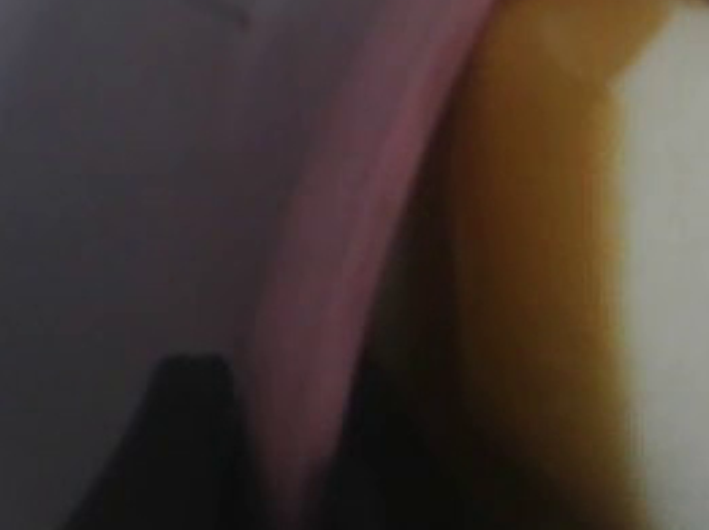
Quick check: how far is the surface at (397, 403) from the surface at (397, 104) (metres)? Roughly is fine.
0.02

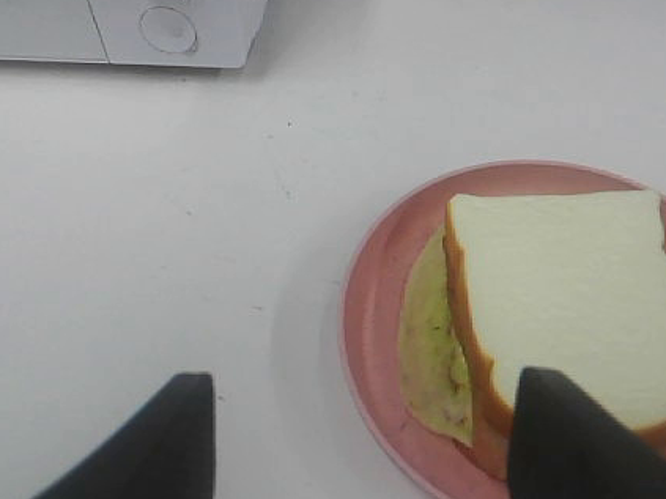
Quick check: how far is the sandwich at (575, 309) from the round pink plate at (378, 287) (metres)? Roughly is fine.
0.11

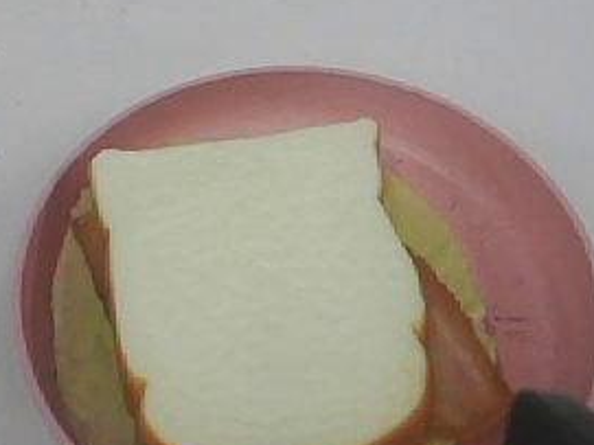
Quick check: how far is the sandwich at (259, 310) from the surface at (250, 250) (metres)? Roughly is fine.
0.02

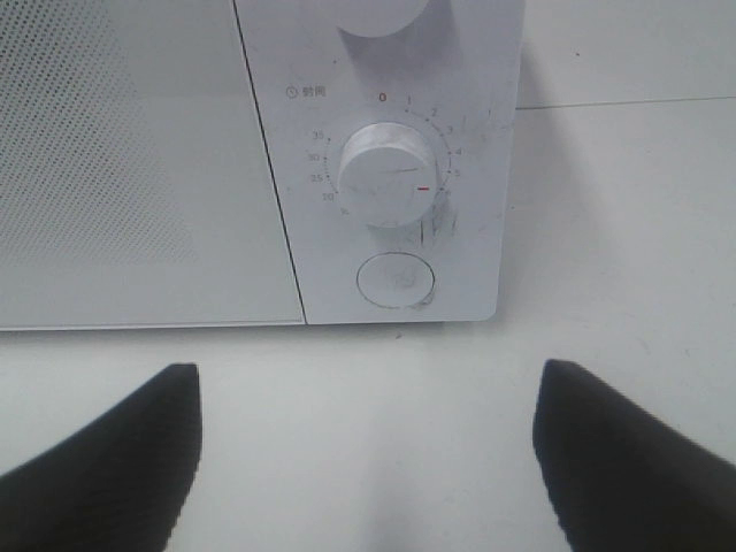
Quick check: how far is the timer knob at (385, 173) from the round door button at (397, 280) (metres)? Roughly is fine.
0.07

